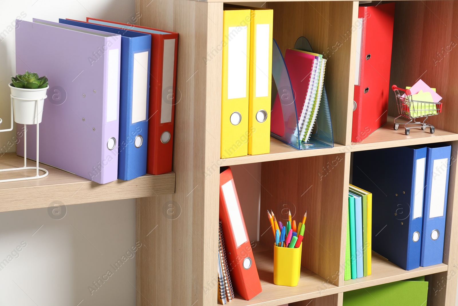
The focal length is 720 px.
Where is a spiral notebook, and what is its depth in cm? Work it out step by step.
Location: (306, 87)
Opposite edges: (304, 51), (308, 140)
Span in pixels = √((308 − 304)² + (140 − 51)²) = 89 px
Physical span ≈ 21.1 cm
Depth = focal length × physical span / span in pixels = 720 × 21.1 / 89 = 170.7 cm
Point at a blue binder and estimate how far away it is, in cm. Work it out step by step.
Location: (130, 97)
Opposite edges: (122, 29), (138, 175)
Span in pixels = √((138 − 122)² + (175 − 29)²) = 147 px
Physical span ≈ 31.7 cm
Depth = focal length × physical span / span in pixels = 720 × 31.7 / 147 = 155.3 cm
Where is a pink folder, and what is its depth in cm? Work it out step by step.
Location: (74, 96)
Opposite edges: (58, 23), (92, 180)
Span in pixels = √((92 − 58)² + (180 − 23)²) = 161 px
Physical span ≈ 34.7 cm
Depth = focal length × physical span / span in pixels = 720 × 34.7 / 161 = 155.2 cm
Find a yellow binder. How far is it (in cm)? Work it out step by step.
Location: (236, 83)
Opposite edges: (233, 156), (237, 10)
Span in pixels = √((237 − 233)² + (156 − 10)²) = 146 px
Physical span ≈ 31.2 cm
Depth = focal length × physical span / span in pixels = 720 × 31.2 / 146 = 153.9 cm
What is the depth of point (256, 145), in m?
1.596
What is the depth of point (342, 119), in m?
1.692
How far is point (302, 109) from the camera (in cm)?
169.0
